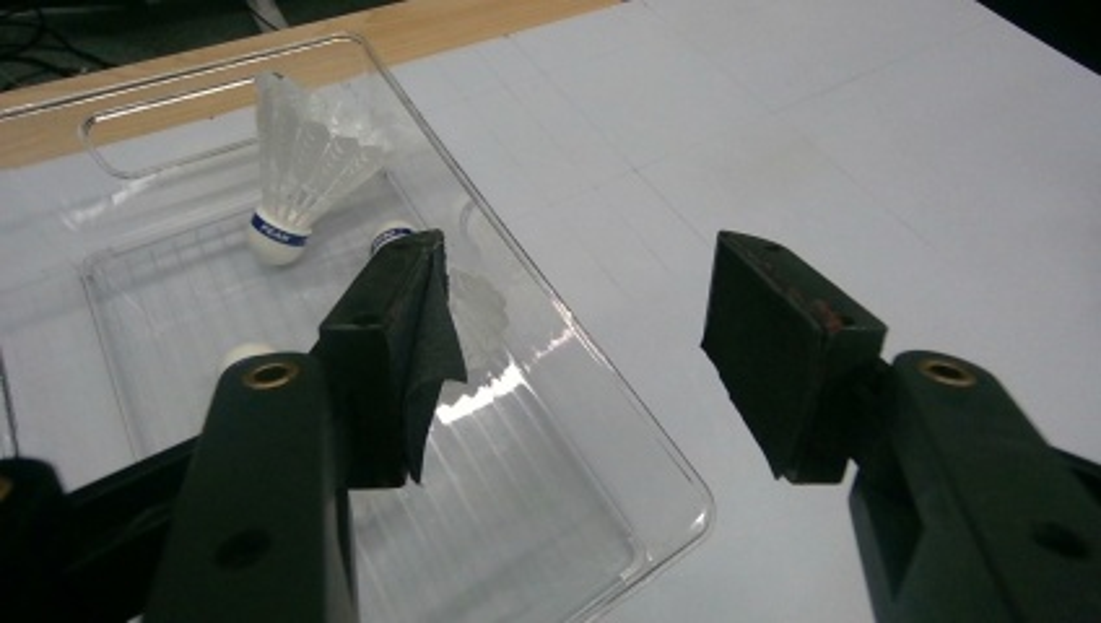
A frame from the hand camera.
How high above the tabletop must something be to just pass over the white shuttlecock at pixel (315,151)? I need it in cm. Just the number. 8.0
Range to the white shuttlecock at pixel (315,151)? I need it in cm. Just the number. 22.5
